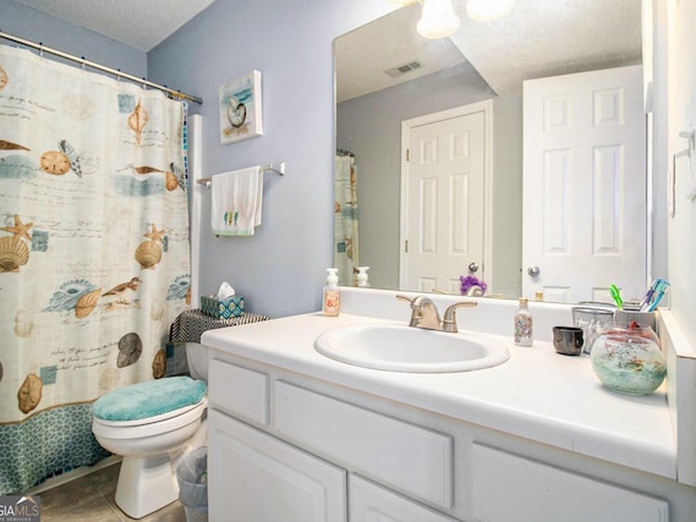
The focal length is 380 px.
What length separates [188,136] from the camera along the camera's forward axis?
2090 mm

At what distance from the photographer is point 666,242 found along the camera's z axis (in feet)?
2.78

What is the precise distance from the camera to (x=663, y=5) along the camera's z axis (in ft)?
2.74

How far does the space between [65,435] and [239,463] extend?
118cm

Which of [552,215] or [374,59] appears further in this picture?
[374,59]

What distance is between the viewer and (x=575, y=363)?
2.69ft

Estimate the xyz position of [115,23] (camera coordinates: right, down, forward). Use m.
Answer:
(-1.32, -1.35, 2.17)

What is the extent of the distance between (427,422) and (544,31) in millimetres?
1064

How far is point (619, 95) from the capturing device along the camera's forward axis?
36.6 inches

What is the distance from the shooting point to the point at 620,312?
2.64 ft

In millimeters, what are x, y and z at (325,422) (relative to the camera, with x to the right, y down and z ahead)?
(-47, 348, 816)

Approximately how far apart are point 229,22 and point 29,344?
174 cm

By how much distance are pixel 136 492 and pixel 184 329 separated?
0.67m

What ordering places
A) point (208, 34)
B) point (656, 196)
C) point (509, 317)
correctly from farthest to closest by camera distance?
point (208, 34)
point (509, 317)
point (656, 196)

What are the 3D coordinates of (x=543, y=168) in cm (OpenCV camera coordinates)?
(54, -25, 102)

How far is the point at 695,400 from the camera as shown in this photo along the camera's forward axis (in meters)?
0.43

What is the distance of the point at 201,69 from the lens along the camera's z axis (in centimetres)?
209

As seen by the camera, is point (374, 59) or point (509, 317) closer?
point (509, 317)

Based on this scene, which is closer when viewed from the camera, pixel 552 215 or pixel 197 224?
pixel 552 215

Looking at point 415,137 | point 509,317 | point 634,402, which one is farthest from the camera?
point 415,137

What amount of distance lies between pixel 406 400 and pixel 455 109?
92 centimetres

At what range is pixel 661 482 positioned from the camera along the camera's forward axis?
1.60ft

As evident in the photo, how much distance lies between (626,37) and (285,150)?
1210 millimetres
